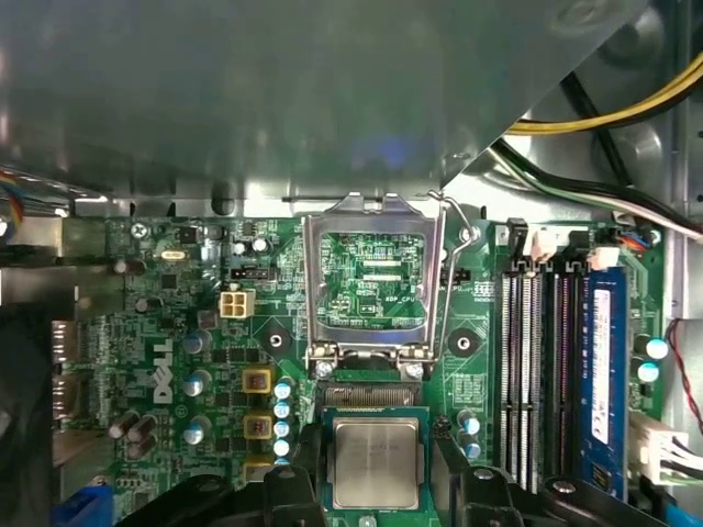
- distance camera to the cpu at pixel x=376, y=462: 5.9 inches
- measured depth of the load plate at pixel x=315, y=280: 6.6 inches
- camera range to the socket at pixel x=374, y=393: 6.4 inches
